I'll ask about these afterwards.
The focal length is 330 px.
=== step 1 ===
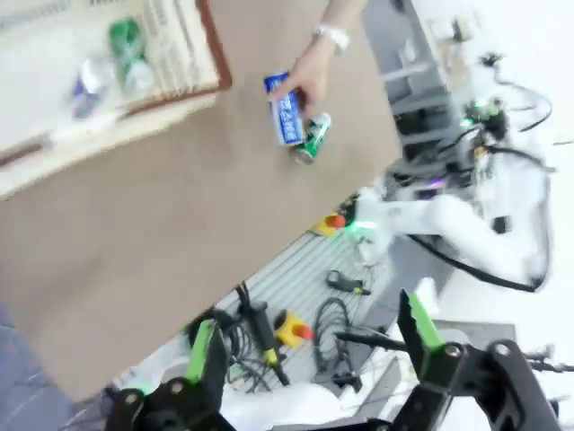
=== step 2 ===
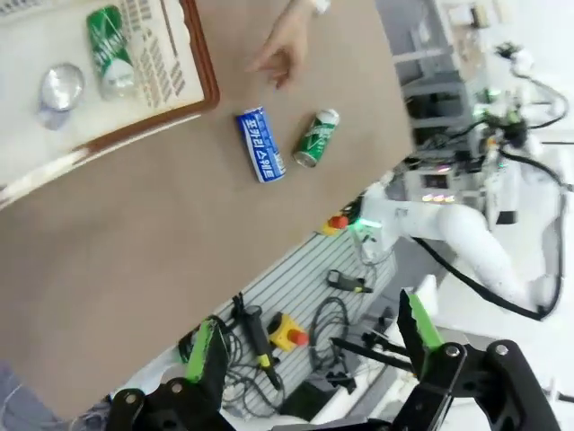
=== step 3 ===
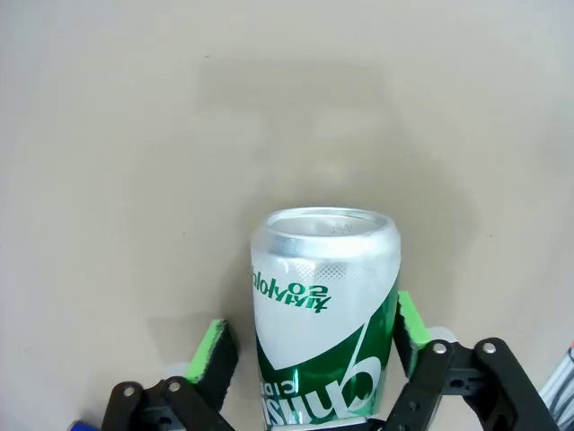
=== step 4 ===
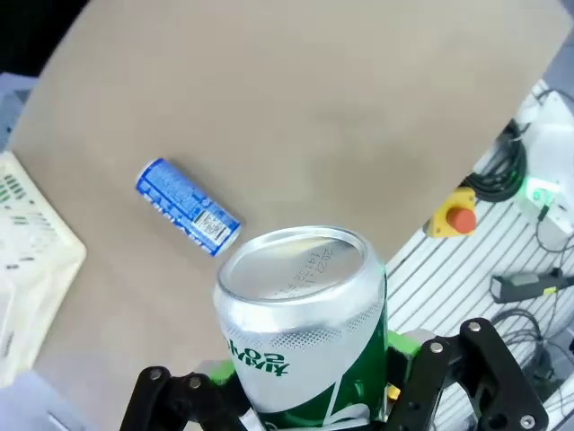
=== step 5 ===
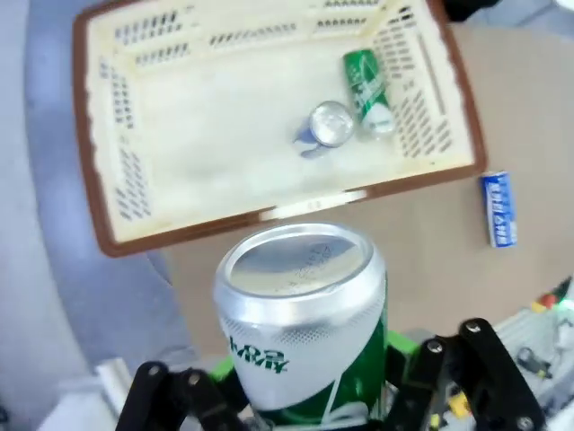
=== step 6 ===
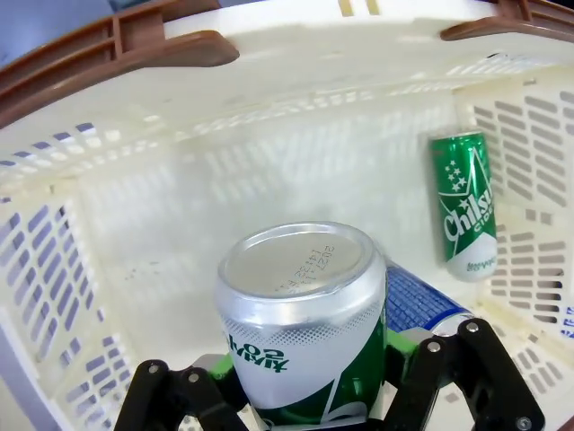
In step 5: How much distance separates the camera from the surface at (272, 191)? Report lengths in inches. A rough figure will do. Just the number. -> 18
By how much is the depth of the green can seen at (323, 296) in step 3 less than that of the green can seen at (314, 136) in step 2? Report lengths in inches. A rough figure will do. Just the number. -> 22
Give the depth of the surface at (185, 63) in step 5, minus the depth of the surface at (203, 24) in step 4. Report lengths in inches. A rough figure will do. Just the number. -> 3
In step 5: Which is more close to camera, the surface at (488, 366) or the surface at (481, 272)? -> surface at (488, 366)
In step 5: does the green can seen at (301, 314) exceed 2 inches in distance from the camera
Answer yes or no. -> Yes
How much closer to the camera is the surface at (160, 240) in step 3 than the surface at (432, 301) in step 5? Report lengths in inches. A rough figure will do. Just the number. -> 15
